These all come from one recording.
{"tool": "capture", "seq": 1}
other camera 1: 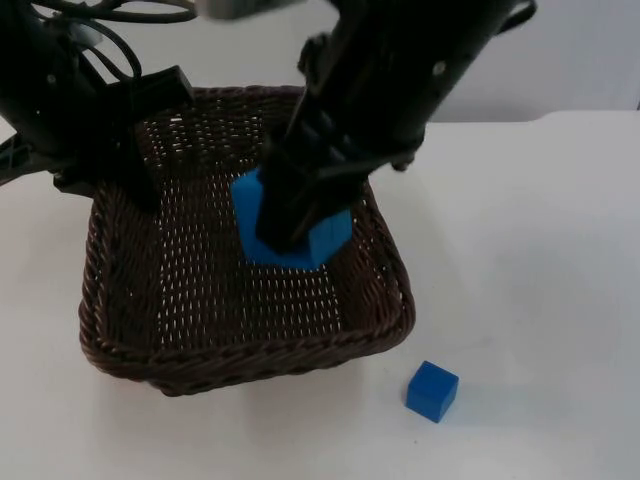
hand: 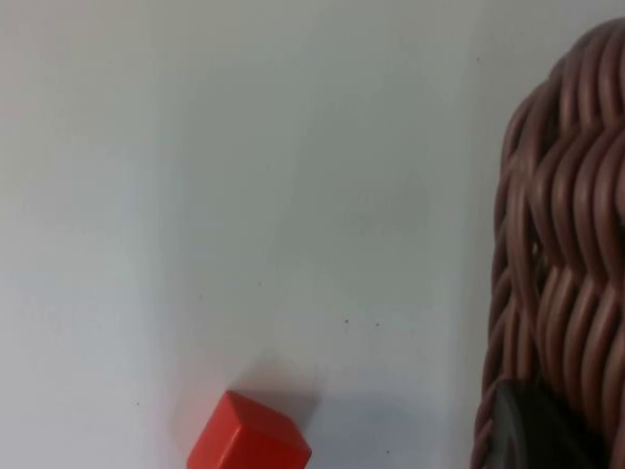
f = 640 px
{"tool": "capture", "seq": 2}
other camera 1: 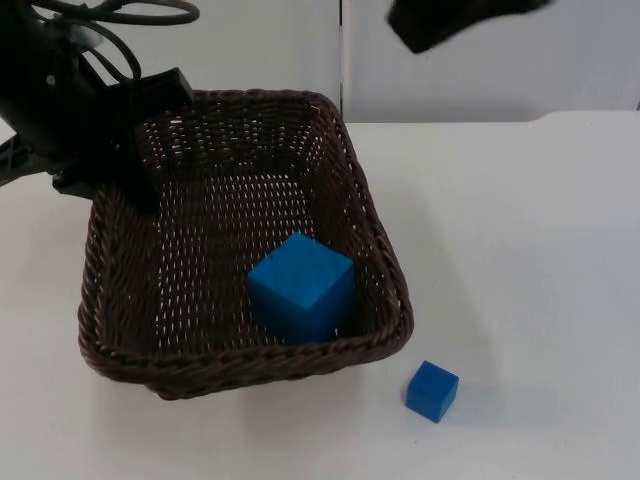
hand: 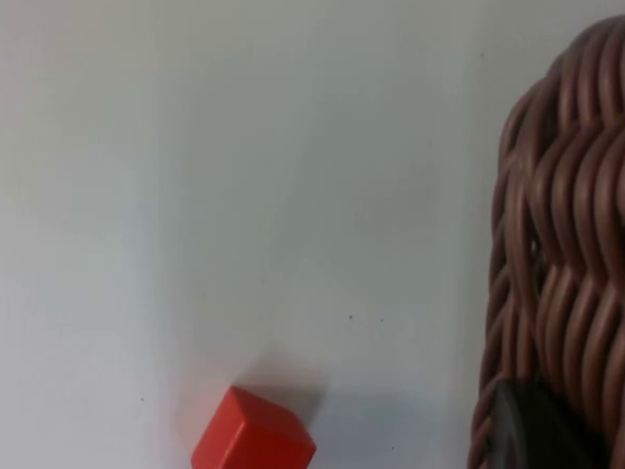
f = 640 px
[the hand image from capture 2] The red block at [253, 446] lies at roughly 20.1 cm from the camera.
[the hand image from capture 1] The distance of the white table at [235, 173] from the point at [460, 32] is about 9.6 cm.
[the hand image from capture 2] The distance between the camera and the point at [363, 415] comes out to 24.7 cm.
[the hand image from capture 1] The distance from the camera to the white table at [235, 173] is 21.6 cm.
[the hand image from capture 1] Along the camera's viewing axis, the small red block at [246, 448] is 20.0 cm out.
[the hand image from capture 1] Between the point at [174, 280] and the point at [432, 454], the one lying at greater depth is the point at [432, 454].
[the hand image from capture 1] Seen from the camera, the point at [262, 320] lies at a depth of 22.8 cm.
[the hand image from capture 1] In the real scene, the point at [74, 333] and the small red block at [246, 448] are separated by 6.6 cm, point to point.
